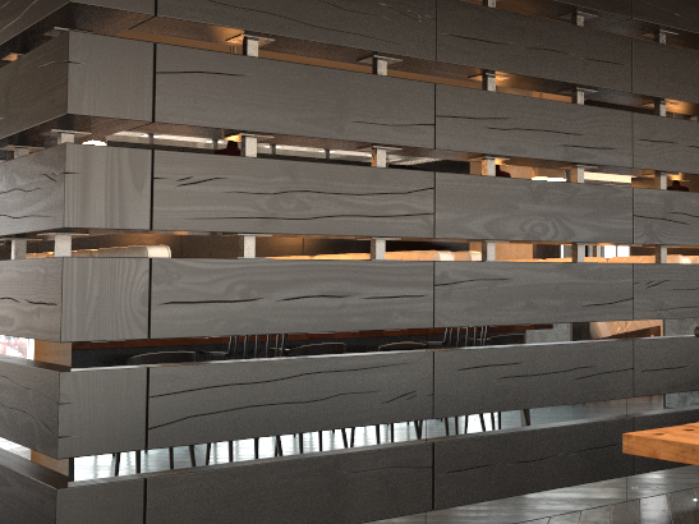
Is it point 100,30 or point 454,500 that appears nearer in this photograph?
point 100,30

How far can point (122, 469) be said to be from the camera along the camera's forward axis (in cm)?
399

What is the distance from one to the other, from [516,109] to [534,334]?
1057 mm

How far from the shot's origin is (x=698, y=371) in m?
5.44

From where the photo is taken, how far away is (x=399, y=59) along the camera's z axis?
15.1 ft

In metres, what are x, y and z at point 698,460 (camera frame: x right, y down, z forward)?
(0.67, 0.39, 1.99)

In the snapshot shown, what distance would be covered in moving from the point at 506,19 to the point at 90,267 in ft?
7.04

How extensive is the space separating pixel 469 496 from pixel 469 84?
4.57 metres

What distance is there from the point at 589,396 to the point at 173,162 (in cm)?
228

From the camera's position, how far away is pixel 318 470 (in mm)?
4313

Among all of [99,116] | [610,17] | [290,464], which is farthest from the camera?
[610,17]

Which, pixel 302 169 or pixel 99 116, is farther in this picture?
pixel 302 169

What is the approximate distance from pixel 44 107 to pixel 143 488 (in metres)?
1.40

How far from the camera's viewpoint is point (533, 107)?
4.89m

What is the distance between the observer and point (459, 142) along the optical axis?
4672 millimetres

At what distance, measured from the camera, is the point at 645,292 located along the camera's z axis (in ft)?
17.2

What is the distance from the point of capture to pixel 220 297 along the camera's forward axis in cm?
412

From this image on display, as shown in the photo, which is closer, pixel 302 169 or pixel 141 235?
pixel 302 169

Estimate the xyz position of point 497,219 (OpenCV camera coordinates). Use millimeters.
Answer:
(672, -193, 4773)

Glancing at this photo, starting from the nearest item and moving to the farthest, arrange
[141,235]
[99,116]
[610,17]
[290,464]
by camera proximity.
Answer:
[99,116], [290,464], [610,17], [141,235]

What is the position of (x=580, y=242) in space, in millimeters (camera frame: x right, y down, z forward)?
(1114, -93, 5029)

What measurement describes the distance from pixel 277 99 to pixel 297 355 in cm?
101

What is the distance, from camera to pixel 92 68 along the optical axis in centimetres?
390
